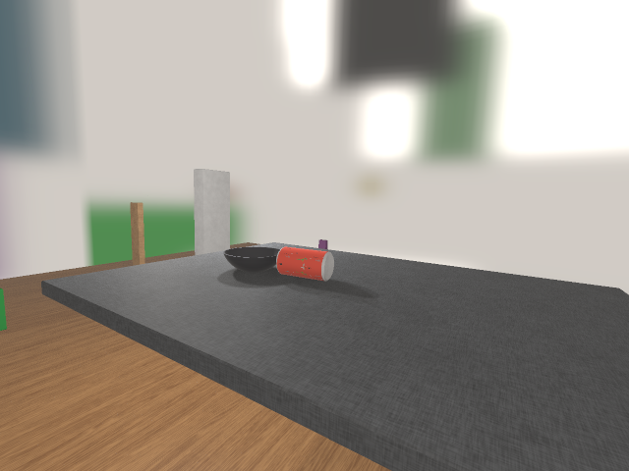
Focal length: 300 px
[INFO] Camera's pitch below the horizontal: 7 degrees
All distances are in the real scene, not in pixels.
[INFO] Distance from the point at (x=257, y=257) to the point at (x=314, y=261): 5 in
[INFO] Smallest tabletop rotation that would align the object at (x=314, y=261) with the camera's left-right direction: 25 degrees
